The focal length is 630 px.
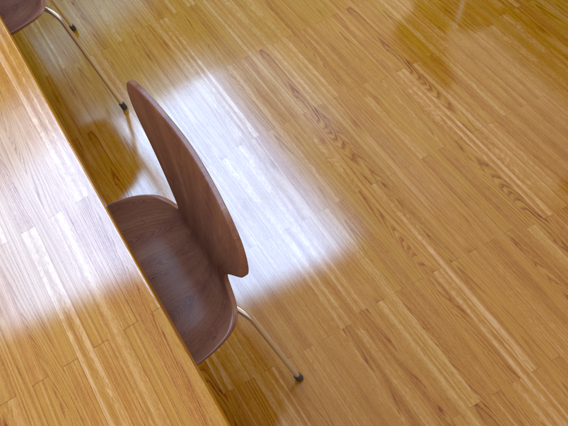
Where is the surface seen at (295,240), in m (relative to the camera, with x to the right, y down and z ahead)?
(0.03, 0.07, 1.61)

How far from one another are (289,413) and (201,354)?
0.42 m

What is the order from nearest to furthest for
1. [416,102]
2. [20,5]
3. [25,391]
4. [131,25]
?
[25,391] → [20,5] → [416,102] → [131,25]

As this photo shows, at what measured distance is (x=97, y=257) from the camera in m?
0.96

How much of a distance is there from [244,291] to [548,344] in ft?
2.33

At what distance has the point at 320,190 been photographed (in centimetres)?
167

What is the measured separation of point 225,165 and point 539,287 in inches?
33.8

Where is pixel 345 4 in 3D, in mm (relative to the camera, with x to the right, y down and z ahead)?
(194, -657, 1985)

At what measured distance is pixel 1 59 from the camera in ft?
3.89

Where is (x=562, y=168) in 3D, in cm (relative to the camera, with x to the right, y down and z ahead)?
(71, -11, 162)

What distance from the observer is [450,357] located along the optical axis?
1.43 m

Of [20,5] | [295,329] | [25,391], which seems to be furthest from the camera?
[20,5]

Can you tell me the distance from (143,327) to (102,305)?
75mm

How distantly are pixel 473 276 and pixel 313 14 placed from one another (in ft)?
3.20

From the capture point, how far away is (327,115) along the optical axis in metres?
1.79

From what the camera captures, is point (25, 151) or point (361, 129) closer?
point (25, 151)

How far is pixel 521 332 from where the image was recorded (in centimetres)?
144

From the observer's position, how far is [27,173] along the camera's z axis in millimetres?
1049

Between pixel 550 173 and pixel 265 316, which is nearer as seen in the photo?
pixel 265 316

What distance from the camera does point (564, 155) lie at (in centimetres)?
164

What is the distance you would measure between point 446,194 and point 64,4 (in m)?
1.44

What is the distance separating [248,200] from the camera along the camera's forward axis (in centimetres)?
168

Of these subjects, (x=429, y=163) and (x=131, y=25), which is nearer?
(x=429, y=163)
